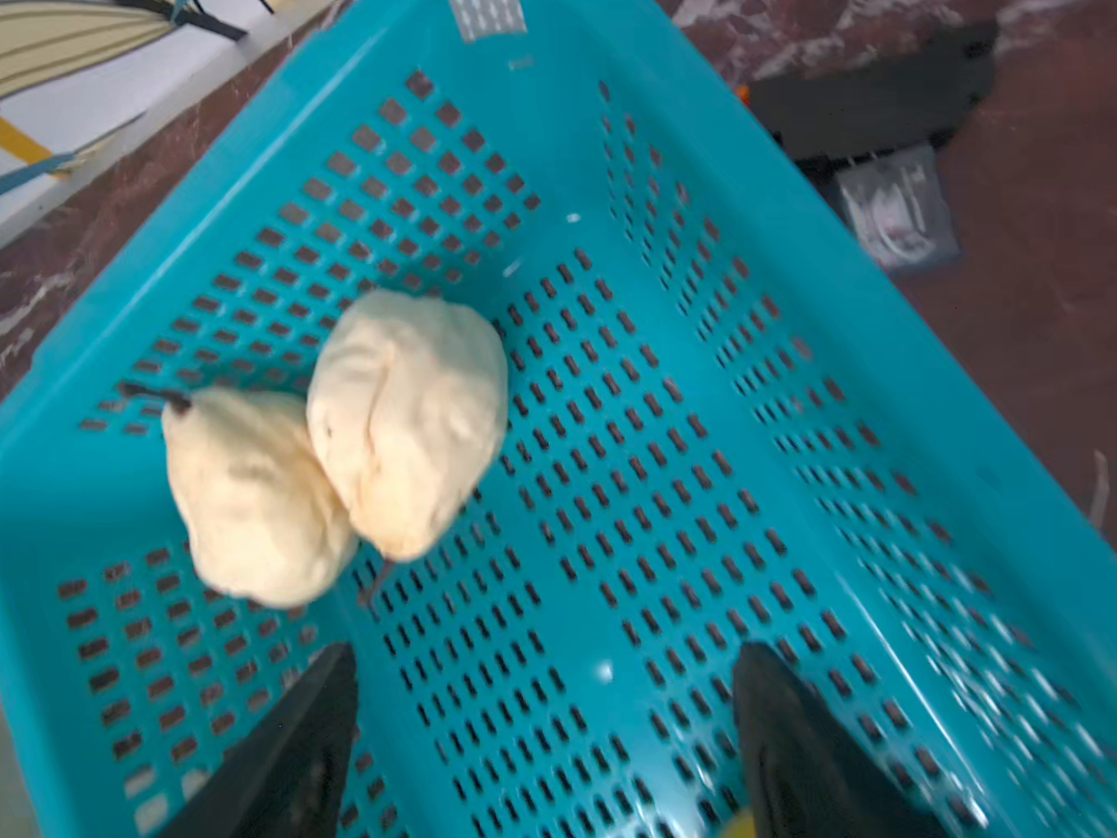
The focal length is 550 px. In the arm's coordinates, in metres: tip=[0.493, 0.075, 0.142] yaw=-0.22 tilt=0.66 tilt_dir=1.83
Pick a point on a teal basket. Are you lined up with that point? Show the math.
Teal basket: at (760, 470)
Where the gripper would land, going straight down: (655, 536)
Error right in the picture: about 0.038 m
Error up in the picture: about 0.025 m
Picture right, in the arm's axes = (cos(yaw), sin(yaw)) = (cos(-0.22), sin(-0.22)) = (0.976, -0.218)
Picture up, in the arm's axes = (-sin(yaw), cos(yaw)) = (0.218, 0.976)
Move = error right * picture right + error up * picture up = 0.038 * (0.976, -0.218) + 0.025 * (0.218, 0.976) = (0.043, 0.016) m
Target = tip + move = (0.493, 0.075) + (0.043, 0.016) = (0.536, 0.091) m
Length of the move = sqrt(0.043^2 + 0.016^2) = 0.046 m
Lined up (within 0.02 m)? 0.046 >= 0.02, so no
